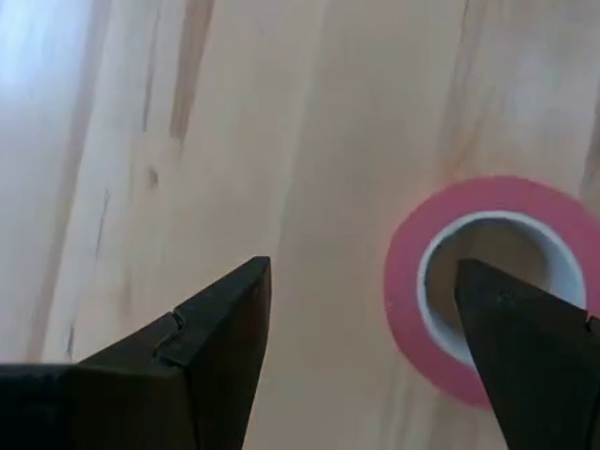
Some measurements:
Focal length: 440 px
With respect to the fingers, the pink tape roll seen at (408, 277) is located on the right.
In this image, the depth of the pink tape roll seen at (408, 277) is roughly 121 millimetres.
